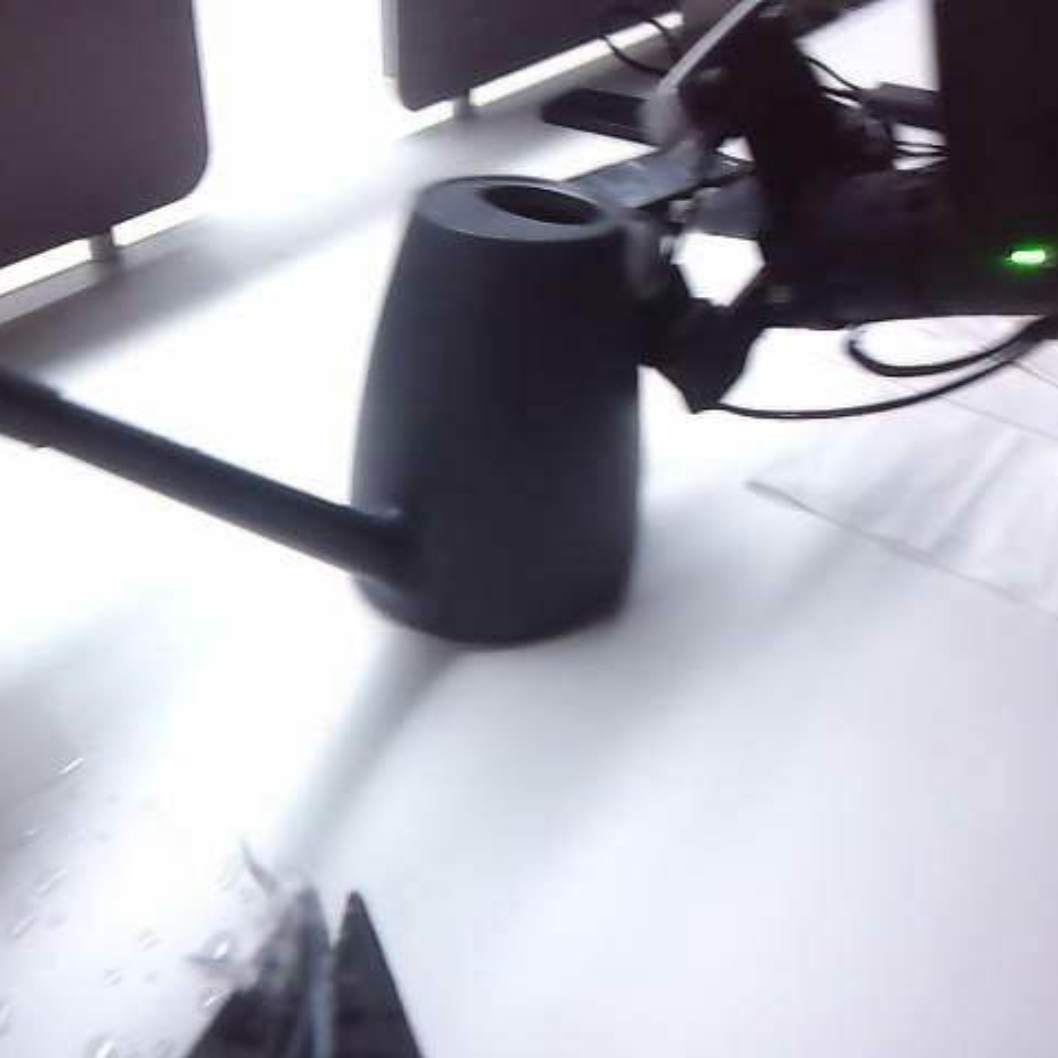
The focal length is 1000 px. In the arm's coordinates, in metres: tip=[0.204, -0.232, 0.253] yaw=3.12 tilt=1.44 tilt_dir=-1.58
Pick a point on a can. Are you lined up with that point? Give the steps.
Can: pixel (501, 408)
Where the gripper would land if lowered straight down: below the image
Offset right in the image ≈ 0.030 m
Offset up in the image ≈ 0.283 m
Image right, in the arm's axes = (cos(yaw), sin(yaw)) = (cos(3.12), sin(3.12)) = (-1.000, 0.022)
Image up, in the arm's axes = (-sin(yaw), cos(yaw)) = (-0.022, -1.000)
Move = offset right × image right + offset up × image up = 0.030 × (-1.000, 0.022) + 0.283 × (-0.022, -1.000) = (-0.036, -0.282) m
Target = tip + move = (0.204, -0.232) + (-0.036, -0.282) = (0.168, -0.514) m
Distance to move = √((-0.036)² + (-0.282)²) = 0.284 m
Lined up (within 0.02 m)? 0.284 ≥ 0.02, so no
